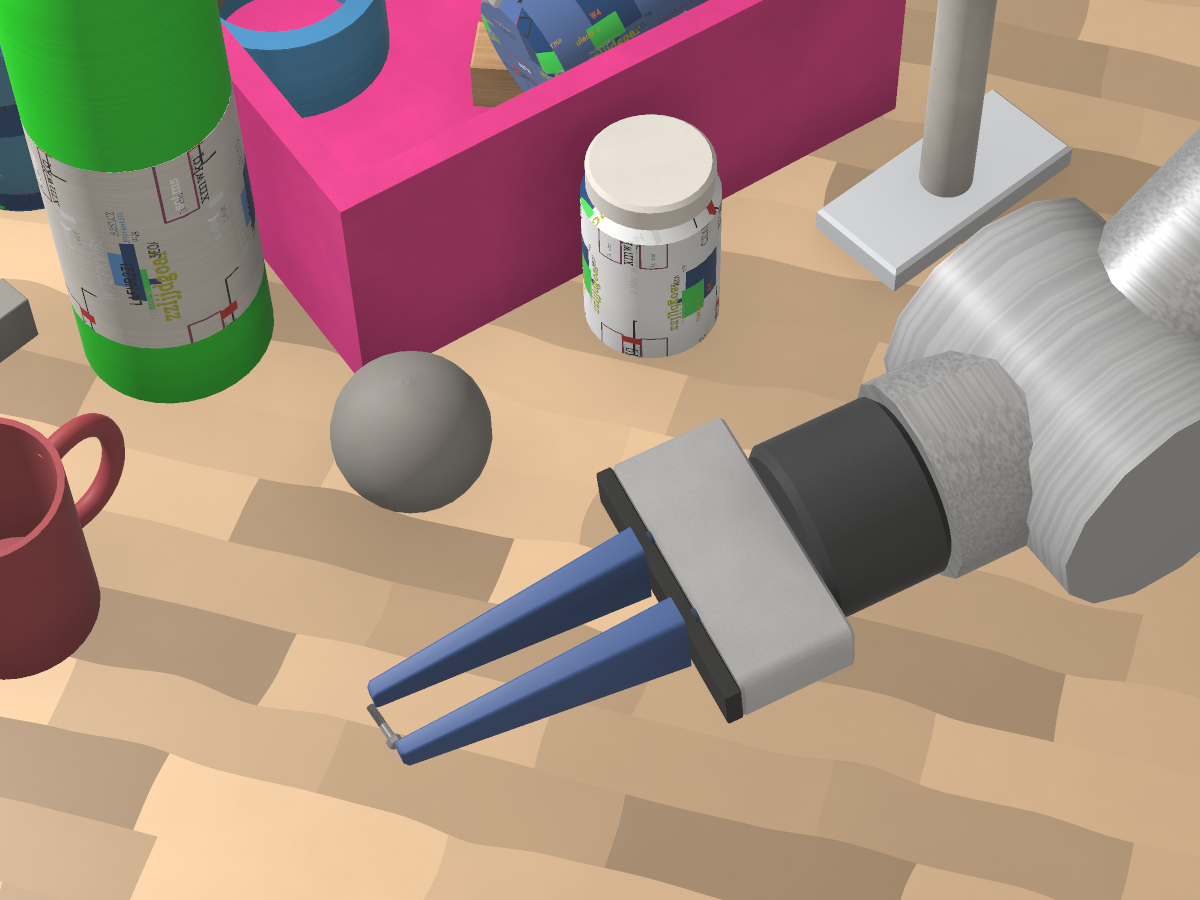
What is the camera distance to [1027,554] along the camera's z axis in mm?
1187

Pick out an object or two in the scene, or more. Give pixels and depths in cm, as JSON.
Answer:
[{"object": "jar", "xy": [651, 236], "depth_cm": 118.2}, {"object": "ball", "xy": [411, 431], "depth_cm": 115.3}]

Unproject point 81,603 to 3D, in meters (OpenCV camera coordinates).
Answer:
(-0.217, 0.064, 1.154)

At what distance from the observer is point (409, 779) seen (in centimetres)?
112.8

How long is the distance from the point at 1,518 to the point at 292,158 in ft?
0.652

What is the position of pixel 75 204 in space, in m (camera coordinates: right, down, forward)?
(-0.217, -0.101, 1.142)

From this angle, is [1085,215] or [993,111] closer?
[1085,215]

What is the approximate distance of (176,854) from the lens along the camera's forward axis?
43.68 inches

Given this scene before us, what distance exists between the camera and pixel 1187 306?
929 mm

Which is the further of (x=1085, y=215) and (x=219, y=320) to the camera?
(x=219, y=320)

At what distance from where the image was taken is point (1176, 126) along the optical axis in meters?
1.331

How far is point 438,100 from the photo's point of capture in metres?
1.346

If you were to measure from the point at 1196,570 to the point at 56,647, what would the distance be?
1.586ft

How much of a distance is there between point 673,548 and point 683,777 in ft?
0.705

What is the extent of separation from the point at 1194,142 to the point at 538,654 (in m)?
0.365

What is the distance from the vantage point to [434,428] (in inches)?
45.49

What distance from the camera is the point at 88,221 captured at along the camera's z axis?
114.8 centimetres

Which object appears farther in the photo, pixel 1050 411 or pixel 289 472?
pixel 289 472
